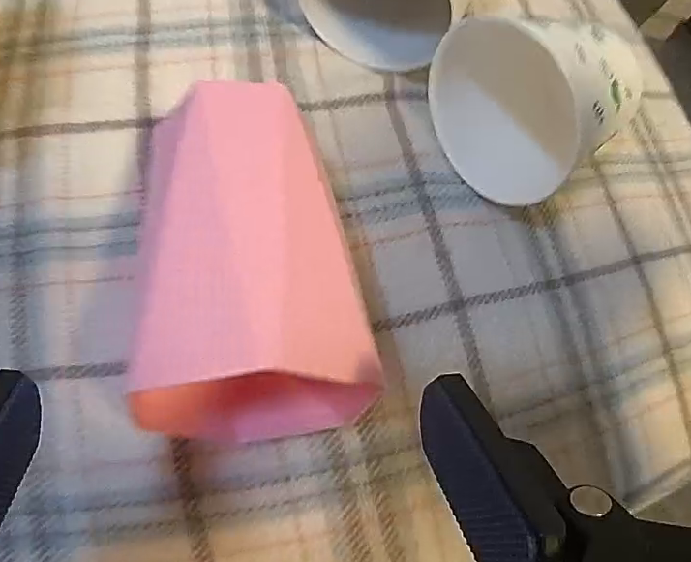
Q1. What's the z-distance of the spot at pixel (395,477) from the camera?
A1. 18.6 centimetres

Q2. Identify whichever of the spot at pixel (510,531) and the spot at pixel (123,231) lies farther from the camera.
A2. the spot at pixel (123,231)

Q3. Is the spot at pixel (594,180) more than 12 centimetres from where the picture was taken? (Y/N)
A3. Y

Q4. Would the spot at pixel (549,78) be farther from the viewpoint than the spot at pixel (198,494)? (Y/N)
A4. Y

